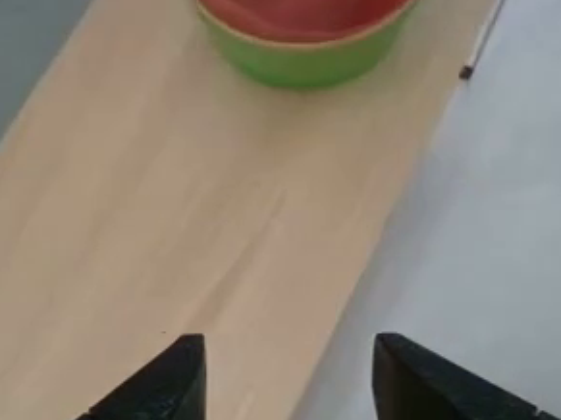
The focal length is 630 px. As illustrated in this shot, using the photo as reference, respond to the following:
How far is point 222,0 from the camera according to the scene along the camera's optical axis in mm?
273

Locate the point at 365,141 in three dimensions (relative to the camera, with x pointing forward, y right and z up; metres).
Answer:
(0.318, 0.041, 0.033)

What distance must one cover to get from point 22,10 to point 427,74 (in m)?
1.493

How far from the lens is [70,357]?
0.283 meters

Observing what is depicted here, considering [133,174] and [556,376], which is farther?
[556,376]

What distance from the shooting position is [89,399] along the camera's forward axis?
0.276 meters

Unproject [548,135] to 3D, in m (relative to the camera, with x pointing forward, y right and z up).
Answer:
(0.484, 0.198, 0.054)

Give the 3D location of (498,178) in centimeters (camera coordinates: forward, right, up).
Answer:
(47.4, 15.9, 2.3)

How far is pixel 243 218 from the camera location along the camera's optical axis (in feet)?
1.000

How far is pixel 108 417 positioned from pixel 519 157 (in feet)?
1.499

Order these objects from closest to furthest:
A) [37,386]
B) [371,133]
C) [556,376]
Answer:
[37,386], [371,133], [556,376]

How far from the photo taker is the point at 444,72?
0.329 meters

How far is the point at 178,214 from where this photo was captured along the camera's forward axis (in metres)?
0.306

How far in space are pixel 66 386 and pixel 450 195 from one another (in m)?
0.309

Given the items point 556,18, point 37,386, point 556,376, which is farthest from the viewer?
point 556,18

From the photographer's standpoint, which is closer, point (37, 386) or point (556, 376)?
point (37, 386)

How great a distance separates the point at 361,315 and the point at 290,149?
17.3 cm

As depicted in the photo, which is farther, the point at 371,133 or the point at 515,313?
the point at 515,313

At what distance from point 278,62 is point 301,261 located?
0.302 ft

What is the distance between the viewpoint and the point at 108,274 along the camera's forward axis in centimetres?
29.6

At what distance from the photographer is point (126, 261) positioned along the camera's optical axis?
0.979 ft

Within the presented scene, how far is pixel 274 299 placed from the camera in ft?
0.953

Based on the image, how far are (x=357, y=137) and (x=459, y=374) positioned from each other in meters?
0.237
